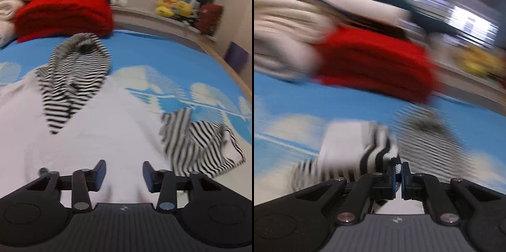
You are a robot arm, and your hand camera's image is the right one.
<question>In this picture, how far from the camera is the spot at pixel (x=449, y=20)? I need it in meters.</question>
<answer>1.701</answer>
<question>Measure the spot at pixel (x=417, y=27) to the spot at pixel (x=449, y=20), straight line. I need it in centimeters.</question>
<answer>130.9</answer>
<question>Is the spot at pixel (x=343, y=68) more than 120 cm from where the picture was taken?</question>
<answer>no</answer>
